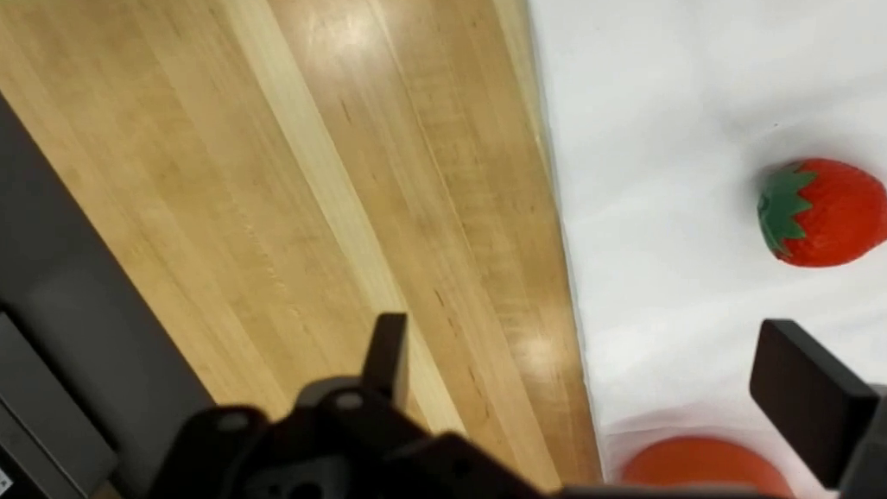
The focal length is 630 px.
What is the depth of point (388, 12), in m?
0.292
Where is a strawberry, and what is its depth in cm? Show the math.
Position in the image: (829, 213)
Endpoints: (813, 158), (839, 264)
Apparent span = sqrt((839 - 813)**2 + (264 - 158)**2) = 109 px
Physical span ~ 4.4 cm
Distance from the camera = focal length * physical span / apparent span = 630 * 4.4 / 109 = 25.4 cm
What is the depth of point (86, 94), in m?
0.363
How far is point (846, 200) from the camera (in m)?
0.245
